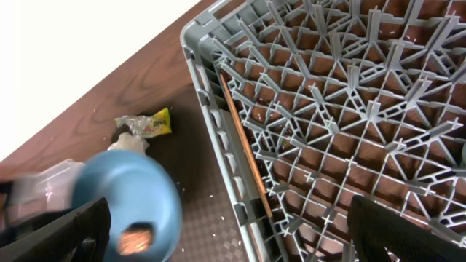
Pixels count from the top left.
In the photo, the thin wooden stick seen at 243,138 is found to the right of the gripper.
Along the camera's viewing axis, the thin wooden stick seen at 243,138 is 0.416 metres out.
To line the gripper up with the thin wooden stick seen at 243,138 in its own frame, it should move 0.020 metres to the right and 0.116 metres down.
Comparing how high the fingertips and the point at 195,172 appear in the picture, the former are lower.
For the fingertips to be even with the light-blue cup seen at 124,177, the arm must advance 0.266 metres.
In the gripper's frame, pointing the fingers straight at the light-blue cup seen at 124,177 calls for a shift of 0.188 metres to the left and 0.174 metres down.
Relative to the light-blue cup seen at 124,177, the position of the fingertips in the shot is lower.
